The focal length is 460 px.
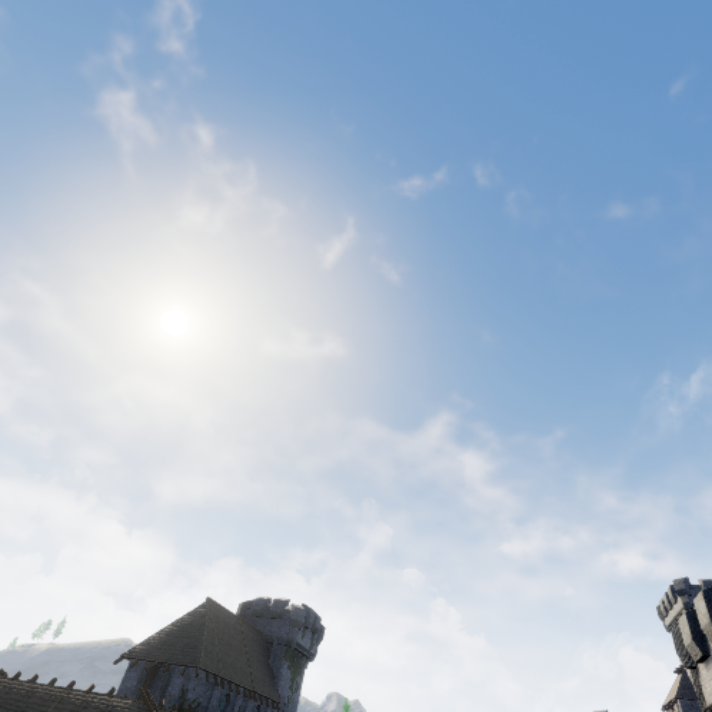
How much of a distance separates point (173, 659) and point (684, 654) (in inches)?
1299

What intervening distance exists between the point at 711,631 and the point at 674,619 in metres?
50.0

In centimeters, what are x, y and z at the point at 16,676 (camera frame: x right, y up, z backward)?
(-2149, -2049, -2889)

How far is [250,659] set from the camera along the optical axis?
41333 mm

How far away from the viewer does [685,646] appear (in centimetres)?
2077

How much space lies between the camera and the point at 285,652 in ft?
150

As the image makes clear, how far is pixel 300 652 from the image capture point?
47759mm

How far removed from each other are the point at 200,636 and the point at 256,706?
10978 mm

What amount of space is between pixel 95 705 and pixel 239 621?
18.9m

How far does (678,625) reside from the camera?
2222 centimetres

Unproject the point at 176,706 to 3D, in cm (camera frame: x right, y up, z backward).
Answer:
(-1162, -2297, -2923)

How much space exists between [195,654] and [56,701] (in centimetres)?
945

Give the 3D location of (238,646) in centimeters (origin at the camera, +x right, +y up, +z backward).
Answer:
(-1046, -2617, -4019)

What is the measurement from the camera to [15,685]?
2797cm

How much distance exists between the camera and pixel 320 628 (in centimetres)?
5199

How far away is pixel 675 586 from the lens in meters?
52.8

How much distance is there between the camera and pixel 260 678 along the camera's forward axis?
41.4 m
